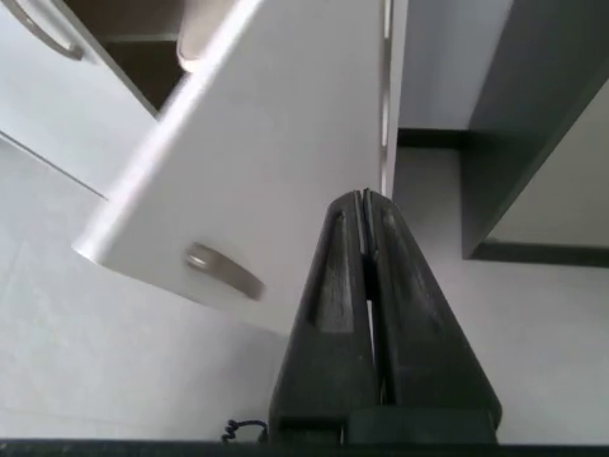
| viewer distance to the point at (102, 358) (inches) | 42.8 |
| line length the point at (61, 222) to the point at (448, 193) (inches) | 41.7 |
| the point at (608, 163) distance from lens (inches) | 19.2 |
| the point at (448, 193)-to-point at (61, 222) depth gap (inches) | 7.0 |
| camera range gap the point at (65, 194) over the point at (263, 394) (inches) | 9.6 |
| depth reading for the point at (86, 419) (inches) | 41.5 |
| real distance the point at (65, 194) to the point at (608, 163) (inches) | 50.8 |
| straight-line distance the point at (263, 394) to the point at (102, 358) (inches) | 16.9 |
